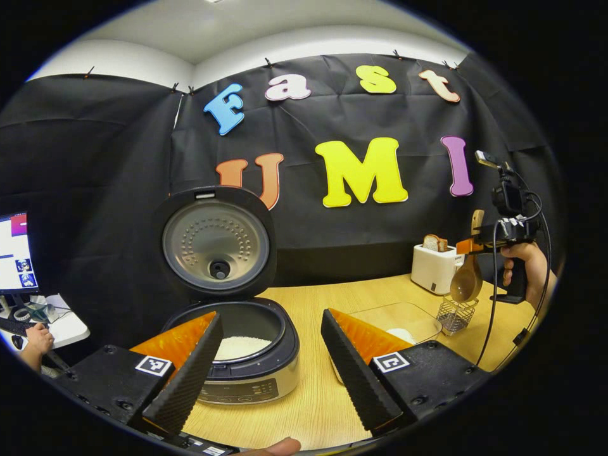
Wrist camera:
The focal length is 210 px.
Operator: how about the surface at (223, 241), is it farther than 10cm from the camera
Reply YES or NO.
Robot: YES.
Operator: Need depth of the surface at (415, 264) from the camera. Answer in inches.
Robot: About 26.0in.
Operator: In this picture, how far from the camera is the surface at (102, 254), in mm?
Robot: About 487mm.
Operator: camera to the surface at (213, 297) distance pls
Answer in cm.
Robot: About 31.5cm.
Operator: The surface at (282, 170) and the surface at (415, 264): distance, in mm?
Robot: About 661mm.
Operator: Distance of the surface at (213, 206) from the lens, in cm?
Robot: About 27.8cm.
